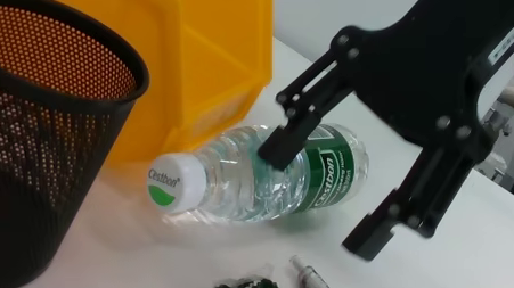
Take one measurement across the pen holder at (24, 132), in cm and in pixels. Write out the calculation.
Physical span ~ 11.7 cm
Edge pixels: (52, 0), (52, 260)
Apparent span = 260 - 0 = 260 px
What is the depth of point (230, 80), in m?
0.496
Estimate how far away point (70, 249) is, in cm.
34.0
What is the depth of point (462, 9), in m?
0.329
